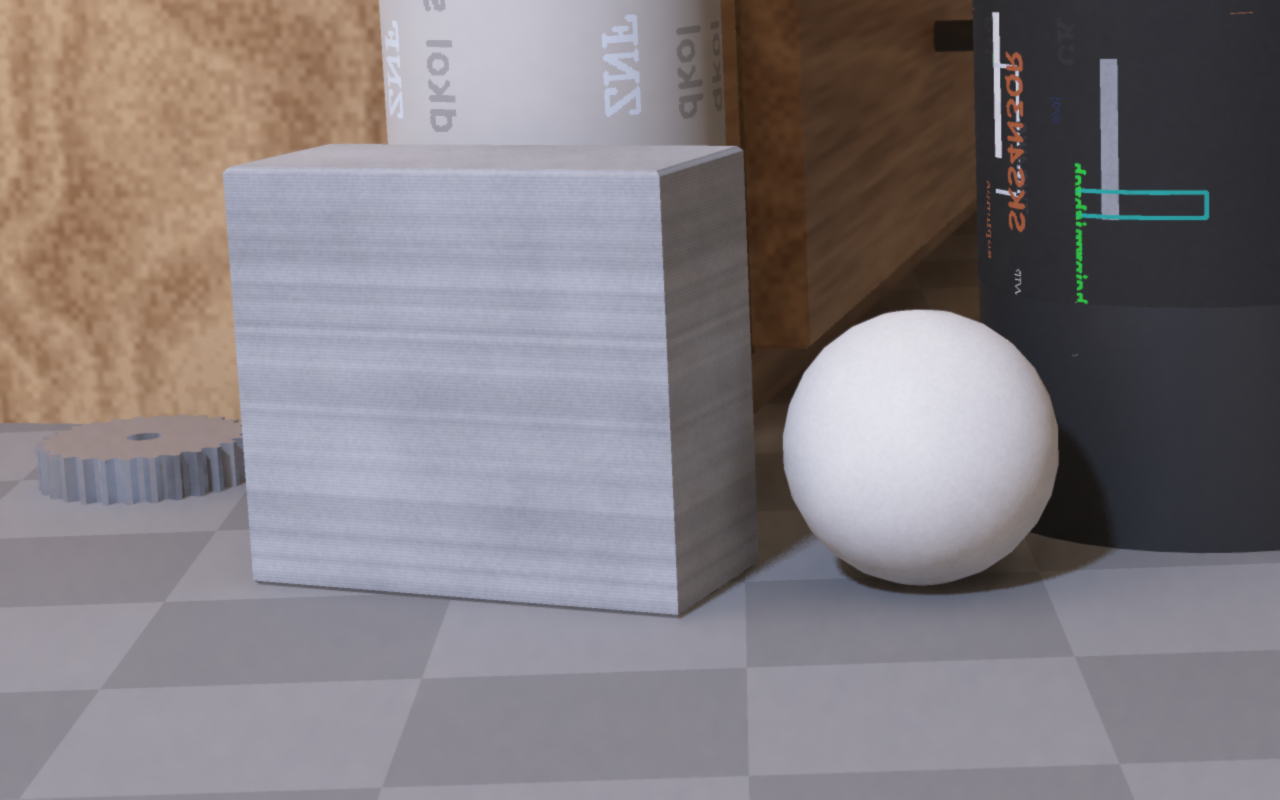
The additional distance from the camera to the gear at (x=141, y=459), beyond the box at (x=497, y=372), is 88 mm.
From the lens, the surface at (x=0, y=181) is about 584 mm away.
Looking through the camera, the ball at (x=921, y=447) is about 413 mm away.
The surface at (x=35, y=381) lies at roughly 592 mm from the camera.
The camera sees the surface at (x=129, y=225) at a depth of 578 mm.
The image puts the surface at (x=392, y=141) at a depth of 487 mm.
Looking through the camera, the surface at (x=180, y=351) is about 581 mm away.
